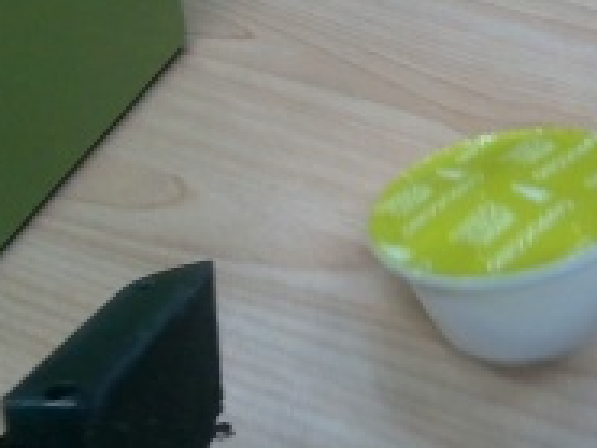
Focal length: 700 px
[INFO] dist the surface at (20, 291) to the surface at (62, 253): 13 mm
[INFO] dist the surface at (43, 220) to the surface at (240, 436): 75 mm
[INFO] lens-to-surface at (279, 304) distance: 158 mm
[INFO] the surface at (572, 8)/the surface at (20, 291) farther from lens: the surface at (572, 8)
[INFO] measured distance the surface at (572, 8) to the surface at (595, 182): 126 mm
